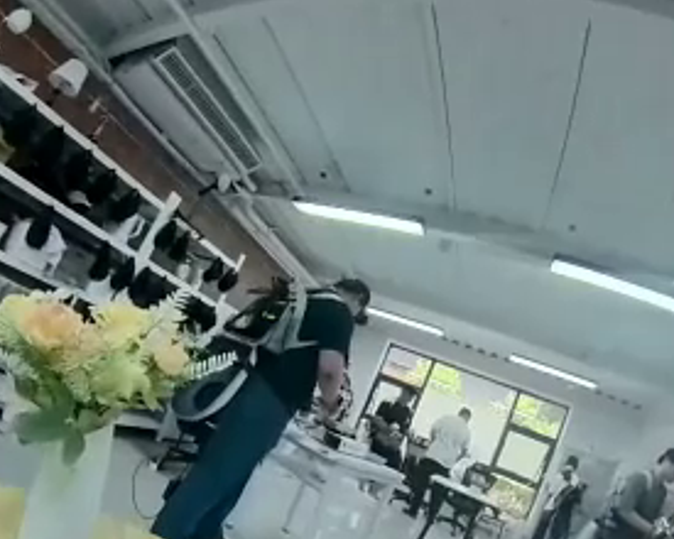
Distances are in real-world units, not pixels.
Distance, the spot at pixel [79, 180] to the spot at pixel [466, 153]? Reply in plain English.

Approximately 249 centimetres.

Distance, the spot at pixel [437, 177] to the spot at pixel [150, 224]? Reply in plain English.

Approximately 220 centimetres.

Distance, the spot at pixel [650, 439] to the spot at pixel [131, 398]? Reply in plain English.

Approximately 554 centimetres.

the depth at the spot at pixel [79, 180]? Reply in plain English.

Roughly 216 centimetres from the viewpoint.

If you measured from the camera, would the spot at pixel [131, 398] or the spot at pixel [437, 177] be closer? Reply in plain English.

The spot at pixel [131, 398] is closest.

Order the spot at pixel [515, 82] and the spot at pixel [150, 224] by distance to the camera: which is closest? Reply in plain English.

The spot at pixel [515, 82] is nearer the lens.

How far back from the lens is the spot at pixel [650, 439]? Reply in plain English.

Looks like 341 centimetres.

